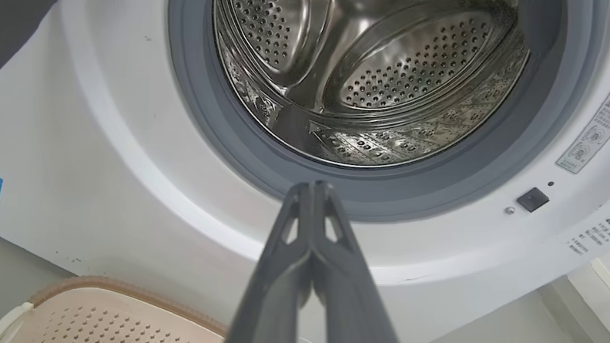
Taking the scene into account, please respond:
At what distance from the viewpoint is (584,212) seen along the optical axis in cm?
34.1

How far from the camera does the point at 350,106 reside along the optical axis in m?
0.755

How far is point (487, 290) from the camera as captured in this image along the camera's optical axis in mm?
418

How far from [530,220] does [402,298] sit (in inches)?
6.54

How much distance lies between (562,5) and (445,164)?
17.7cm

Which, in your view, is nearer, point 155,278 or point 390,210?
point 390,210

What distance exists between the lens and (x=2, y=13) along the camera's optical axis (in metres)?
0.231

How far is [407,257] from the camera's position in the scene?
0.428m

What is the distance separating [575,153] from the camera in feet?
1.074

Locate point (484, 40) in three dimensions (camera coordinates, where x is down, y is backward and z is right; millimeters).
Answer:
(-231, -652, 315)

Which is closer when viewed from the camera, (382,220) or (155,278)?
(382,220)

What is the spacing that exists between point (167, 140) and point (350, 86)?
43.4 centimetres

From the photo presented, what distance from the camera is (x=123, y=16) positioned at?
315mm

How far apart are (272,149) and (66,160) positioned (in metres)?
0.208

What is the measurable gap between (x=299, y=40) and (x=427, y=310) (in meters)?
0.497

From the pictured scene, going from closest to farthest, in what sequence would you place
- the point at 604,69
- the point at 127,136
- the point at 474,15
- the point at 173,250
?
the point at 604,69
the point at 127,136
the point at 173,250
the point at 474,15

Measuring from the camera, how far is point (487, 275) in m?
0.400

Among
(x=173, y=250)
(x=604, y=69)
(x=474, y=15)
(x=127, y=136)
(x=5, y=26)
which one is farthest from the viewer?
(x=474, y=15)

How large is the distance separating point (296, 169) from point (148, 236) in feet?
0.612

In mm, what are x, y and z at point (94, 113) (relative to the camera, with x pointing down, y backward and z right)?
(-53, -350, -192)

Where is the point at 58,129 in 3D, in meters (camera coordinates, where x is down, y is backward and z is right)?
(-0.040, -0.366, -0.236)

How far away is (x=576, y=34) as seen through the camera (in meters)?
0.267

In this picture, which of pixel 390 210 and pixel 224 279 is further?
pixel 224 279
